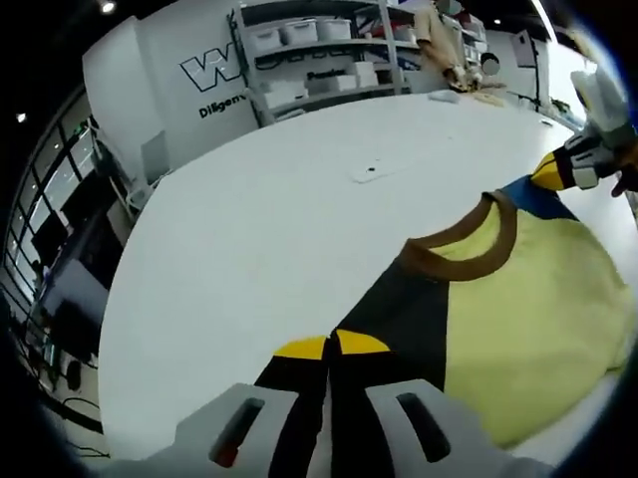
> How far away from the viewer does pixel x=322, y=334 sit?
136 millimetres
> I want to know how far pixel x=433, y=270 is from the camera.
146 millimetres
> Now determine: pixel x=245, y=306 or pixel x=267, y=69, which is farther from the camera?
pixel x=267, y=69
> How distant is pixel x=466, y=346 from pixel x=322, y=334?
99 millimetres
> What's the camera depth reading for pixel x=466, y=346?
101 millimetres
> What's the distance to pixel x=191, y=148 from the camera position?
1805 millimetres
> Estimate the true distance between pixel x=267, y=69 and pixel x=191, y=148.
1200 millimetres
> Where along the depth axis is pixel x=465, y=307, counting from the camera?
120 millimetres
